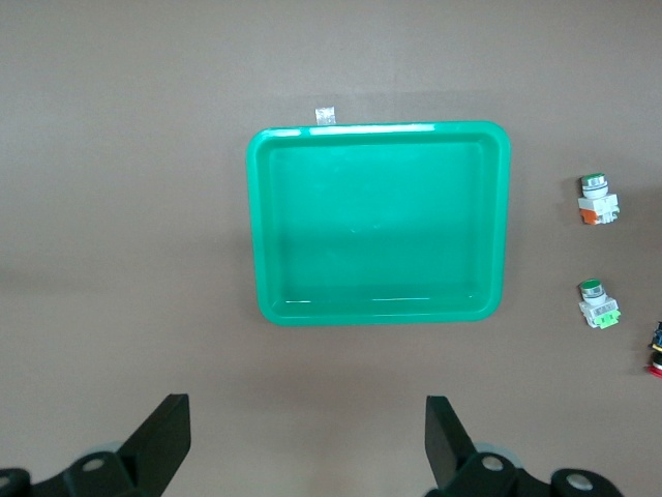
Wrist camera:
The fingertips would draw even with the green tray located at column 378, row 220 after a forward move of 38.8 cm.
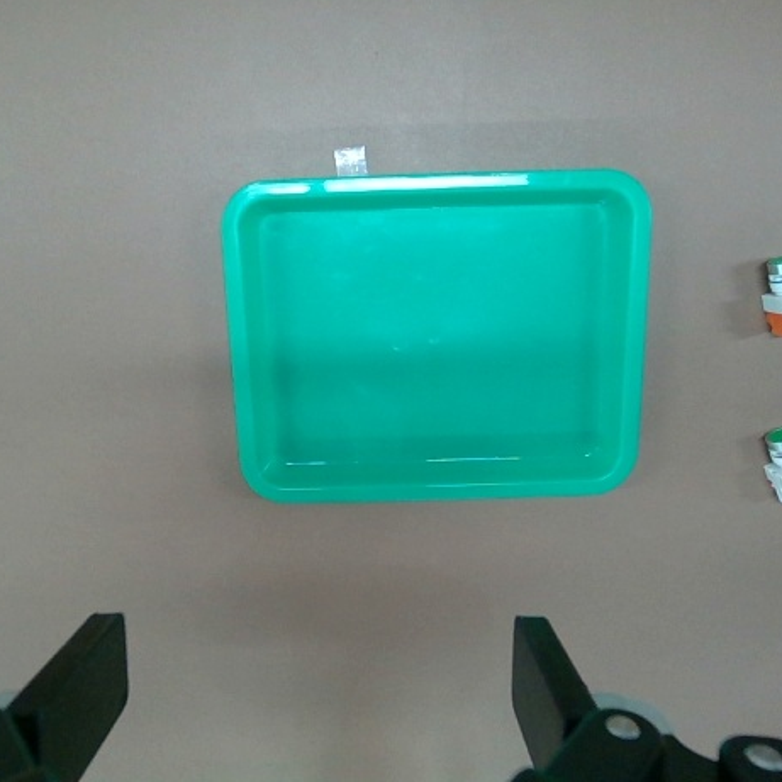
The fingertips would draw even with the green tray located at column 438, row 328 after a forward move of 39.2 cm.
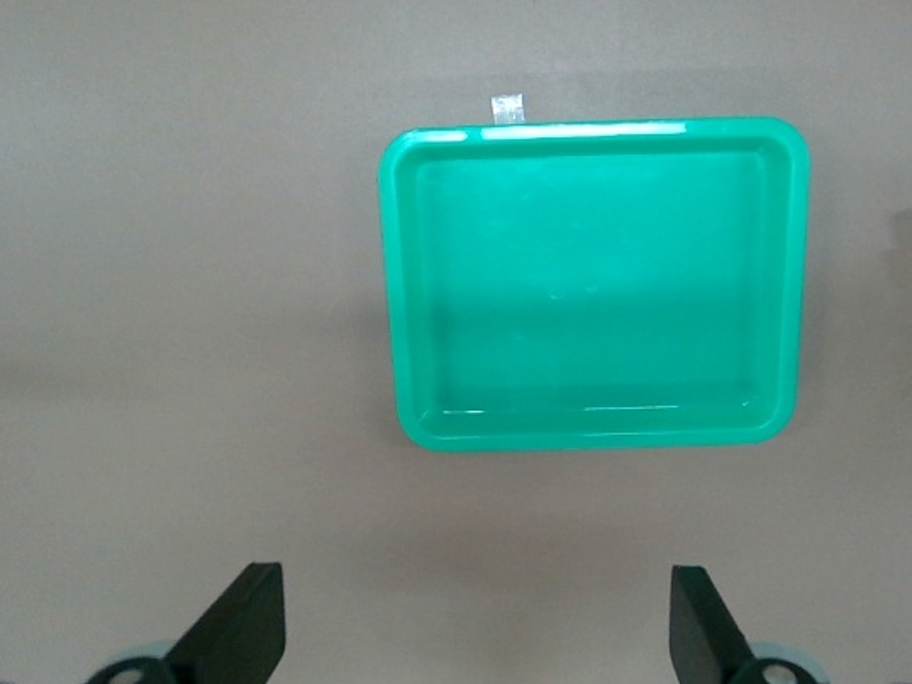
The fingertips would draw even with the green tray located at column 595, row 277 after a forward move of 39.1 cm.
